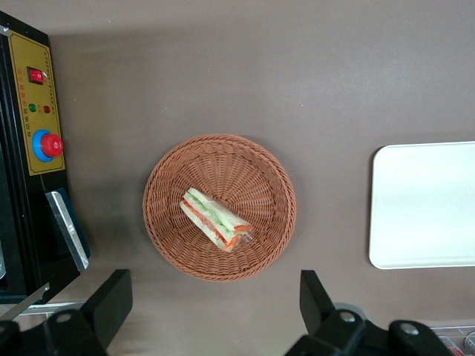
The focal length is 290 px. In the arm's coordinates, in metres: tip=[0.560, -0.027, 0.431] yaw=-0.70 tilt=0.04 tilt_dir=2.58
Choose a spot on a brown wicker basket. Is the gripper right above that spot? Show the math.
Brown wicker basket: at (228, 167)
Going straight down, the gripper lands at: (240, 172)
Offset right in the picture ≈ -0.024 m
Offset up in the picture ≈ 0.011 m
Picture right, in the arm's axes = (cos(yaw), sin(yaw)) = (cos(-0.70), sin(-0.70)) = (0.765, -0.644)
Picture up, in the arm's axes = (-sin(yaw), cos(yaw)) = (0.644, 0.765)
Move = offset right · picture right + offset up · picture up = -0.024 · (0.765, -0.644) + 0.011 · (0.644, 0.765) = (-0.011, 0.024) m
Target = tip + move = (0.560, -0.027) + (-0.011, 0.024) = (0.549, -0.003) m
Distance to move = √((-0.011)² + 0.024²) = 0.026 m
Lined up (within 0.02 m)? 0.026 ≥ 0.02, so no
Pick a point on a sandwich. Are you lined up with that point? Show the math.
Sandwich: at (225, 228)
Going straight down, the gripper lands at: (240, 172)
Offset right in the picture ≈ -0.023 m
Offset up in the picture ≈ -0.081 m
Picture right, in the arm's axes = (cos(yaw), sin(yaw)) = (cos(-0.70), sin(-0.70)) = (0.765, -0.644)
Picture up, in the arm's axes = (-sin(yaw), cos(yaw)) = (0.644, 0.765)
Move = offset right · picture right + offset up · picture up = -0.023 · (0.765, -0.644) + (-0.081) · (0.644, 0.765) = (-0.070, -0.047) m
Target = tip + move = (0.560, -0.027) + (-0.070, -0.047) = (0.490, -0.074) m
Distance to move = √((-0.070)² + (-0.047)²) = 0.084 m
Lined up (within 0.02 m)? 0.084 ≥ 0.02, so no
